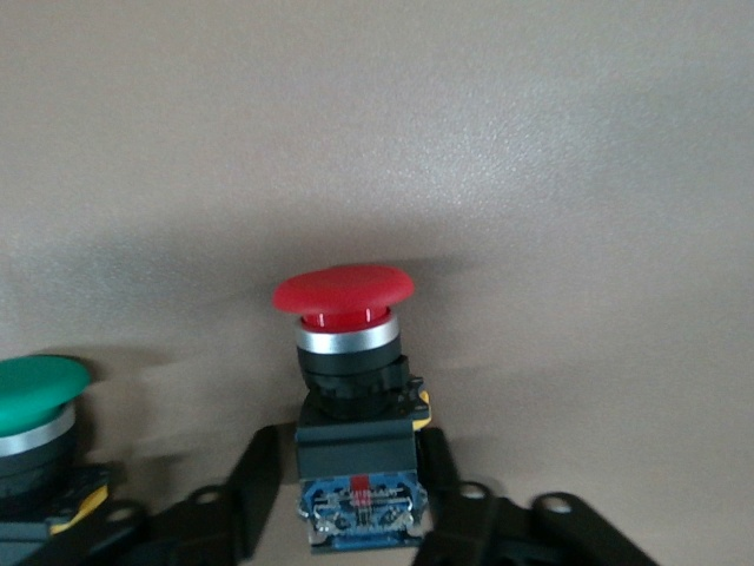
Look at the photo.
true distance the green cap at (34, 388) to the red button at (345, 295) = 95 millimeters
the red button at (345, 295) distance from viewpoint = 123 millimeters
the red button at (345, 295) maximum length = 38 millimeters
